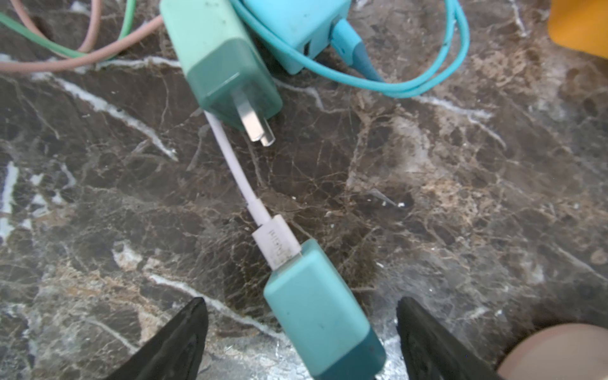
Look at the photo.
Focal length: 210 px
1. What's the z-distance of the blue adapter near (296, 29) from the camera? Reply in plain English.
The estimated depth of the blue adapter near (296, 29) from the camera is 9.5 centimeters.
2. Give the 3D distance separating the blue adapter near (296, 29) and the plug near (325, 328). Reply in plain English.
Going straight from the blue adapter near (296, 29) to the plug near (325, 328) covers 11.5 centimeters.
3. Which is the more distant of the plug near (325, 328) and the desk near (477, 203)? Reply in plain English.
Between the desk near (477, 203) and the plug near (325, 328), the one that lies farther from the camera is the desk.
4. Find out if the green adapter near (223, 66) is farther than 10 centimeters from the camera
No.
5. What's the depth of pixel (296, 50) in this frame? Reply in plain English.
The range from the camera to pixel (296, 50) is 9.6 centimeters.
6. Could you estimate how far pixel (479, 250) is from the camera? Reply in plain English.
Pixel (479, 250) lies at roughly 11.5 centimeters from the camera.
